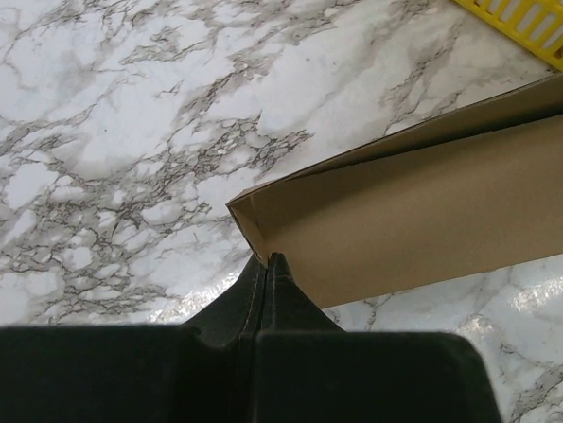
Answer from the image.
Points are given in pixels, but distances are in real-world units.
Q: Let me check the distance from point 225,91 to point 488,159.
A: Around 28.1 cm.
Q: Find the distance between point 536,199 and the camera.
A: About 16.6 cm.
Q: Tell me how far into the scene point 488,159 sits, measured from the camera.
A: Maybe 16.8 cm.
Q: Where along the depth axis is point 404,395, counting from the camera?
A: Roughly 2.9 cm.
